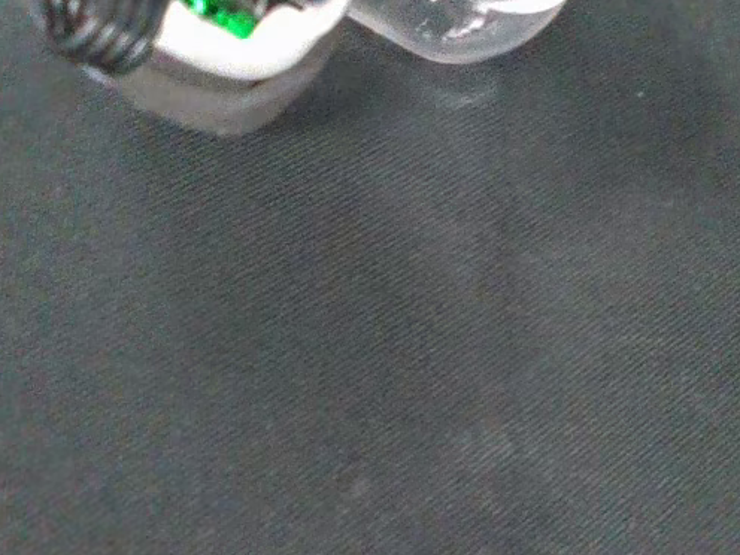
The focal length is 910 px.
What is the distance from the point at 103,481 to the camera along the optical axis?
0.119 m

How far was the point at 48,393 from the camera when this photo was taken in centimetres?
12.1

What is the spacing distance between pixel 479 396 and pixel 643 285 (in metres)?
0.034

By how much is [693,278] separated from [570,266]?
0.069ft

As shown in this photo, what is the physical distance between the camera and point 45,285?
0.411ft

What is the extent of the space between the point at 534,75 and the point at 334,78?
0.034 m

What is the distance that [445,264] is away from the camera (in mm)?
138

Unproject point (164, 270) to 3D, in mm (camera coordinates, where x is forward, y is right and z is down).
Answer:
(129, -29, -1)

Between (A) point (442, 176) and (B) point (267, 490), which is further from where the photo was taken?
(A) point (442, 176)

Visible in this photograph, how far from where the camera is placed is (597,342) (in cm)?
13.9

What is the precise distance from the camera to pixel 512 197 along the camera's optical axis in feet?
0.471

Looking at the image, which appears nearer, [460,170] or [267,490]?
[267,490]

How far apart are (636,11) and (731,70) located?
0.020 m

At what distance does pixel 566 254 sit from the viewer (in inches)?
5.60

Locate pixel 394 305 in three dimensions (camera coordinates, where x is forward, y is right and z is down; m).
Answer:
(0.134, 0.004, 0.004)

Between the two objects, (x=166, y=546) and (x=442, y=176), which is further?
(x=442, y=176)

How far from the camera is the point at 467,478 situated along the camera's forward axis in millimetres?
128

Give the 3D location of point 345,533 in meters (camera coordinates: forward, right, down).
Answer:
(0.123, -0.003, 0.034)

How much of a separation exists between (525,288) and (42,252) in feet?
0.228

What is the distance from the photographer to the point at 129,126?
0.442 feet
